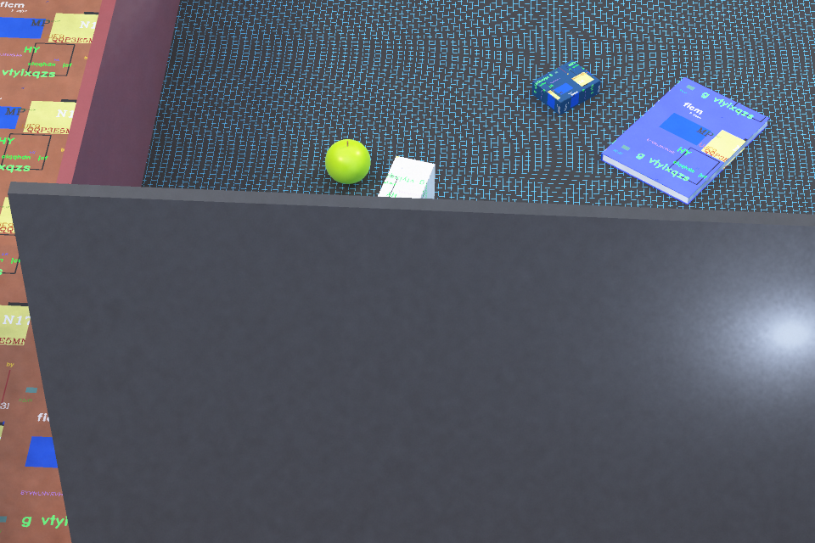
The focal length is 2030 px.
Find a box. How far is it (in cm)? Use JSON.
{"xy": [565, 87], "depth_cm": 332.7}
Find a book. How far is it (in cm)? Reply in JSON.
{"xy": [685, 140], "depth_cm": 325.7}
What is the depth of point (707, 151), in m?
3.239
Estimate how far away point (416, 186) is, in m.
2.966
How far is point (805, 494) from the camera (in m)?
2.688
